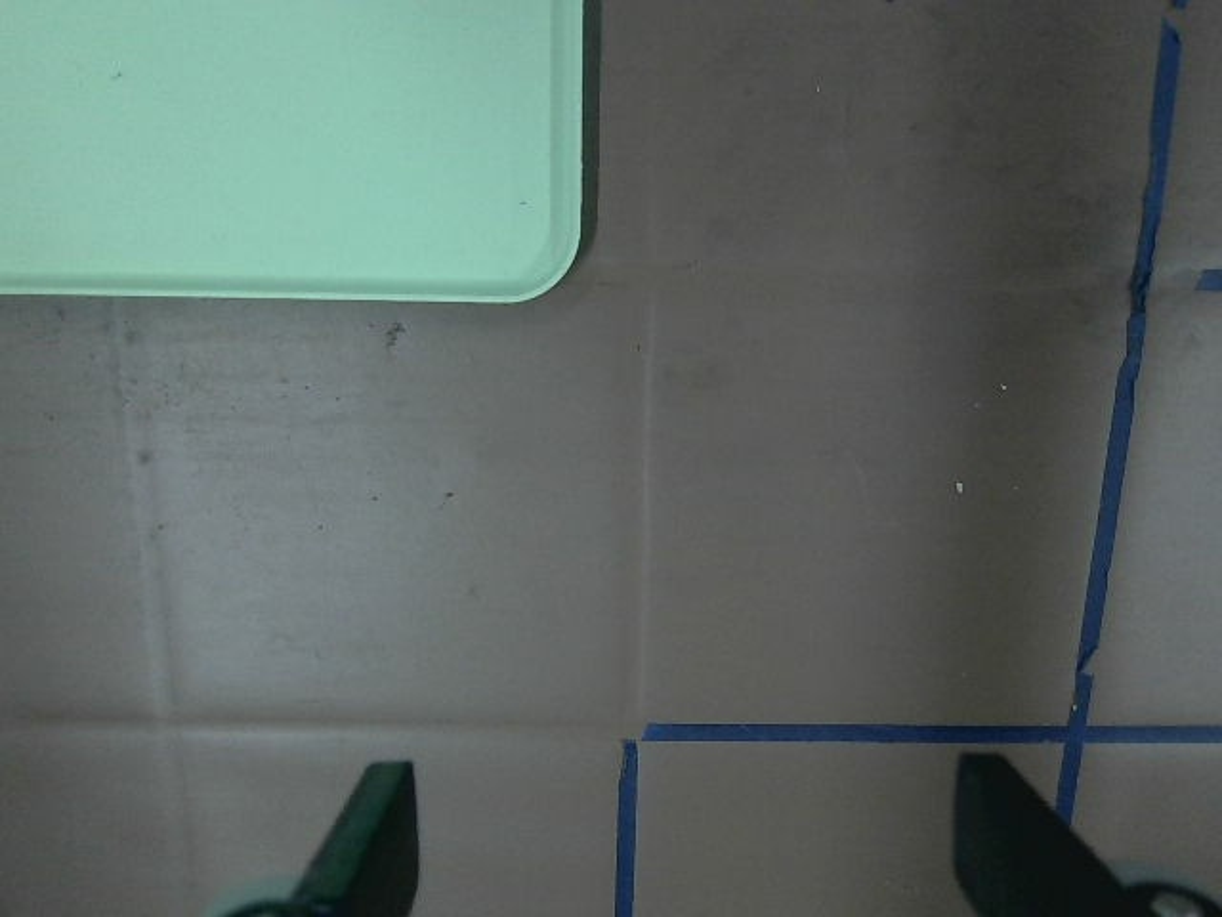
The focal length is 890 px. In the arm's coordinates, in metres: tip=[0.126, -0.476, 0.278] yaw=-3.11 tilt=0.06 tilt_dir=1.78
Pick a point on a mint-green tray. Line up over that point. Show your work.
Mint-green tray: pixel (201, 148)
Where the gripper would land: (637, 488)
Error right in the image ≈ -0.193 m
Error up in the image ≈ 0.162 m
Image right, in the arm's axes = (cos(yaw), sin(yaw)) = (cos(-3.11), sin(-3.11)) = (-1.000, -0.032)
Image up, in the arm's axes = (-sin(yaw), cos(yaw)) = (0.032, -1.000)
Move = error right × image right + error up × image up = -0.193 × (-1.000, -0.032) + 0.162 × (0.032, -1.000) = (0.198, -0.156) m
Goal = tip + move = (0.126, -0.476) + (0.198, -0.156) = (0.324, -0.632) m
Distance to move = √(0.198² + (-0.156)²) = 0.252 m
Lined up before moving (within 0.02 m)? 0.252 ≥ 0.02, so no
